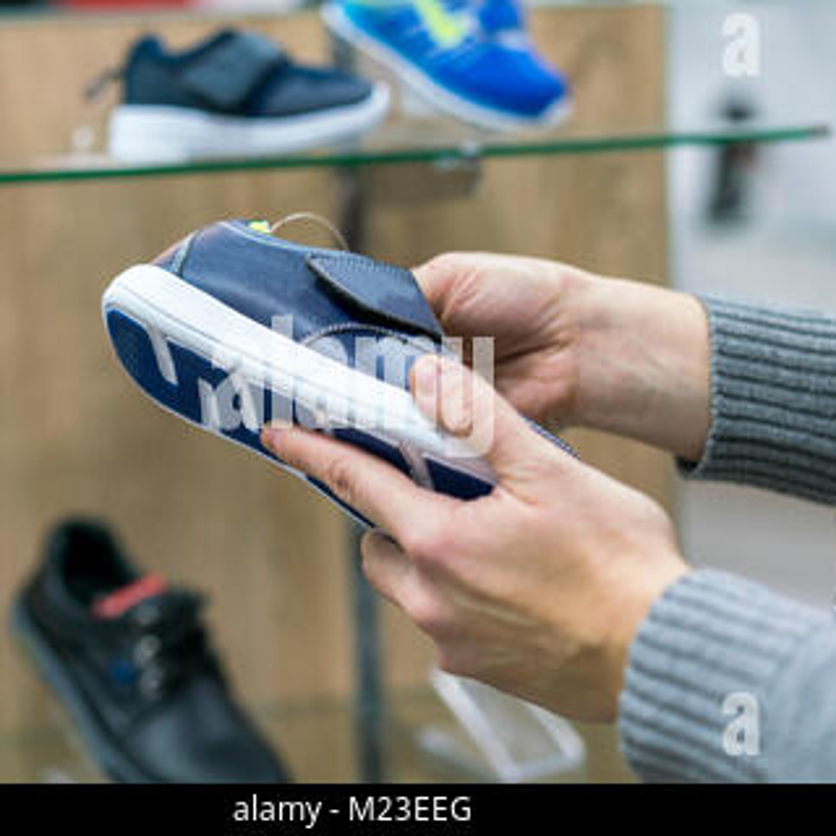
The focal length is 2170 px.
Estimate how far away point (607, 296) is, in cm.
102.7
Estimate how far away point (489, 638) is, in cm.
78.6
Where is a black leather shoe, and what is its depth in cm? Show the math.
Position in the image: (134, 667)
Endpoints: (45, 549), (236, 782)
Size in the image = √((236 − 45)² + (782 − 549)²) = 301 px
Actual size ≈ 16.8 cm
Distance from the camera = focal length × actual size ÷ size in the image = 2170 × 16.8 ÷ 301 = 121.1 cm
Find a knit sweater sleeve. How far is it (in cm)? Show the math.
Position in the image: (787, 401)
Endpoints: (787, 312), (790, 492)
Size in the image = √((790 − 787)² + (492 − 312)²) = 180 px
Actual size ≈ 8.2 cm
Distance from the camera = focal length × actual size ÷ size in the image = 2170 × 8.2 ÷ 180 = 98.9 cm
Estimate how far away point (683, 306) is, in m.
1.015
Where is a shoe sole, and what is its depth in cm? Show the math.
Position in the image: (273, 385)
Endpoints: (105, 306), (492, 484)
Size in the image = √((492 − 105)² + (484 − 306)²) = 426 px
Actual size ≈ 16.9 cm
Distance from the camera = focal length × actual size ÷ size in the image = 2170 × 16.9 ÷ 426 = 86.1 cm
